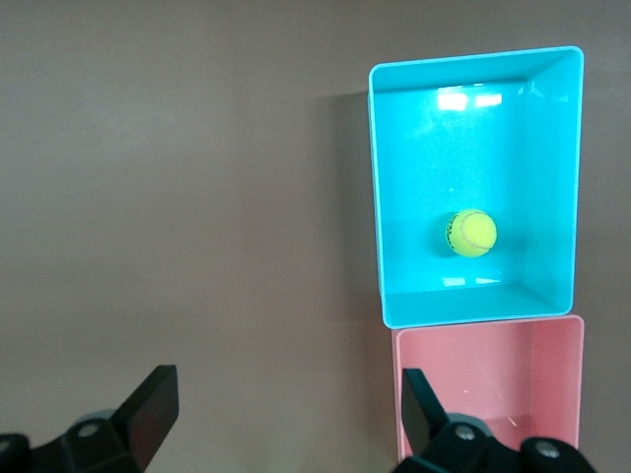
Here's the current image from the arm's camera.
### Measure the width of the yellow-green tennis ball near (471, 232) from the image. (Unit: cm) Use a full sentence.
In reality, the yellow-green tennis ball near (471, 232) is 6 centimeters wide.

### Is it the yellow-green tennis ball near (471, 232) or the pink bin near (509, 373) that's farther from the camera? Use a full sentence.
In terms of distance to the camera, between the yellow-green tennis ball near (471, 232) and the pink bin near (509, 373) the larger belongs to the pink bin.

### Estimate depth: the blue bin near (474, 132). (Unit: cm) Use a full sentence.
The range from the camera to the blue bin near (474, 132) is 54 centimeters.

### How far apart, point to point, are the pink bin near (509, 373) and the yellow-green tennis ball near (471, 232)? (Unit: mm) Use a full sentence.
In the real scene, the pink bin near (509, 373) and the yellow-green tennis ball near (471, 232) are separated by 265 millimeters, point to point.

